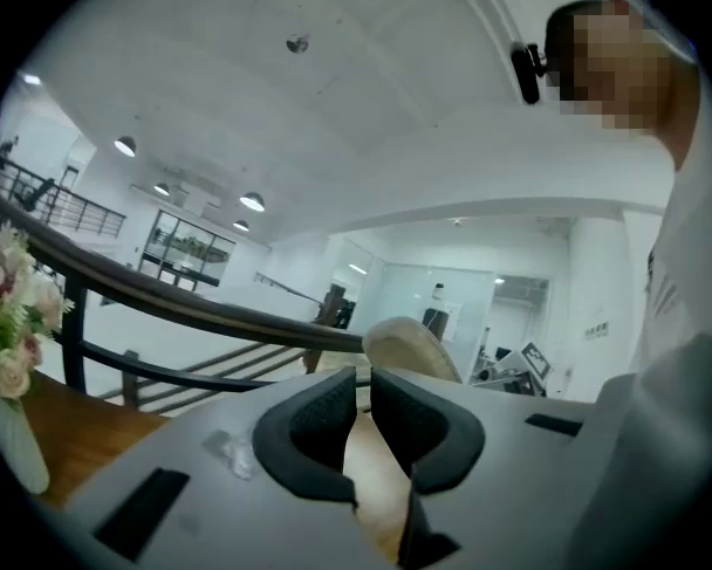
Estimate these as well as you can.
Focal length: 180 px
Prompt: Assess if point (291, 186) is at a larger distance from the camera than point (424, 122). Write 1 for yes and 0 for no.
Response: 1

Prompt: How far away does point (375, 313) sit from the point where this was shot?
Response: From the lens, point (375, 313) is about 403cm away.

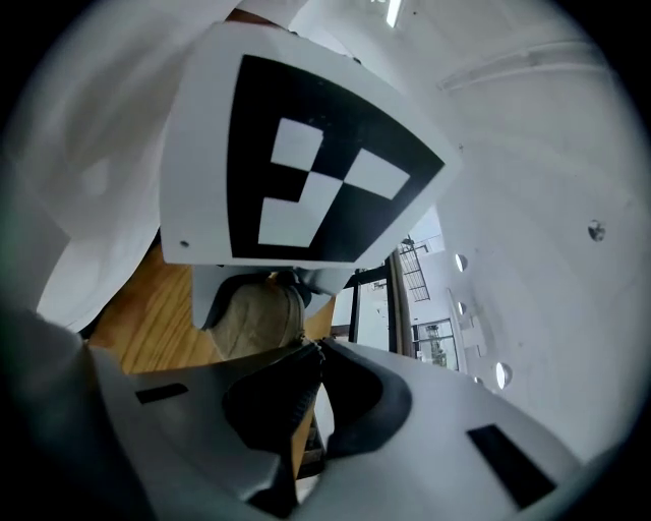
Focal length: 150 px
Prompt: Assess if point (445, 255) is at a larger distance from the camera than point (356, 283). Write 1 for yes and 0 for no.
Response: 1

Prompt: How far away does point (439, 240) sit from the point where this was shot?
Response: From the lens, point (439, 240) is about 532cm away.

